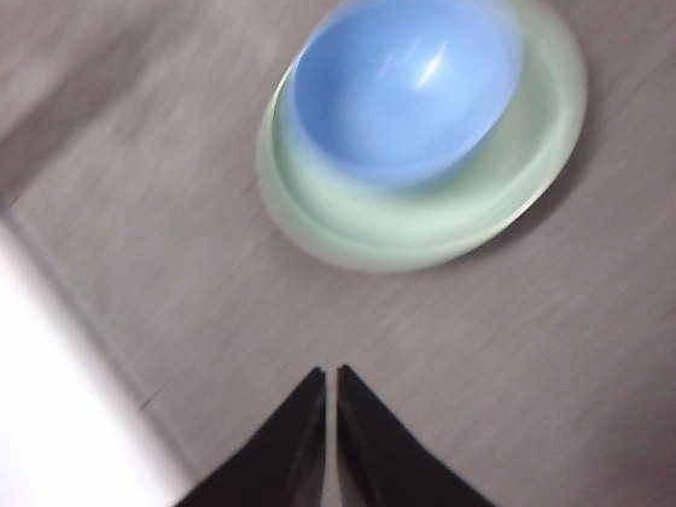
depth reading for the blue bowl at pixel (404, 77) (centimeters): 36.2
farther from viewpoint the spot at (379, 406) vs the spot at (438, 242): spot at (438, 242)
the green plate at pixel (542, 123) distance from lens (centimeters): 35.1
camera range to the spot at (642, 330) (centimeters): 29.9
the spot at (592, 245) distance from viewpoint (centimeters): 32.3
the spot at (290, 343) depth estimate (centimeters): 34.4
